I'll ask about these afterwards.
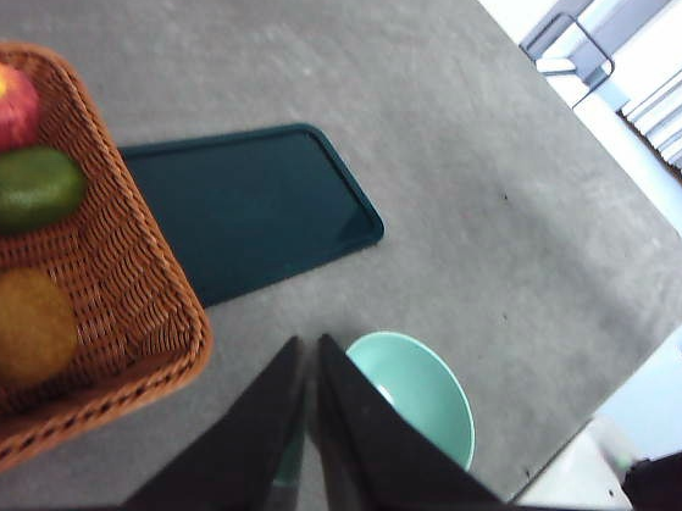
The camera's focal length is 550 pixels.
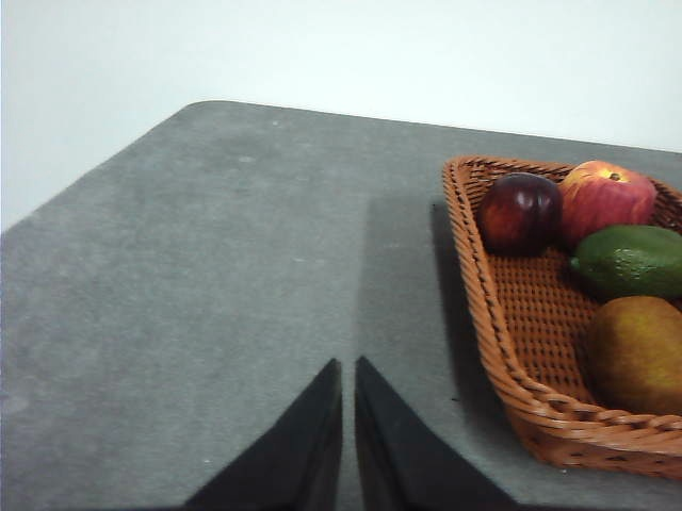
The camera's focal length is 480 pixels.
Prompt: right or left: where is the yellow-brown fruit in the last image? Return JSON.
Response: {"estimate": "right"}

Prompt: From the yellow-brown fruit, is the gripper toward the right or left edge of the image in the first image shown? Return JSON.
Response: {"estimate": "right"}

